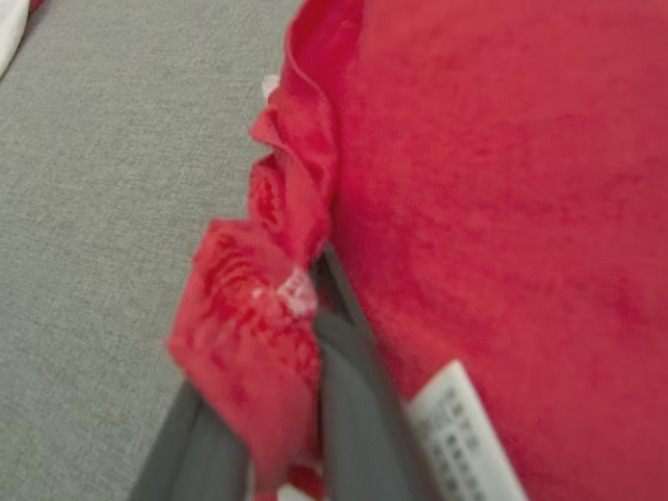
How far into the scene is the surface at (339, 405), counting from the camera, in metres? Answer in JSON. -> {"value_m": 0.070}
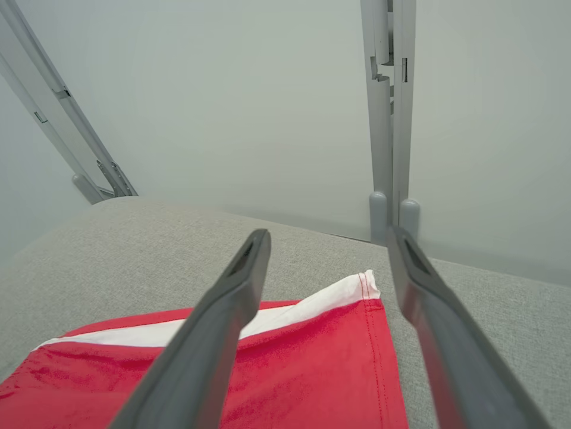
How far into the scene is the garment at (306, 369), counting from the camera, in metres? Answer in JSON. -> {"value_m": 0.241}
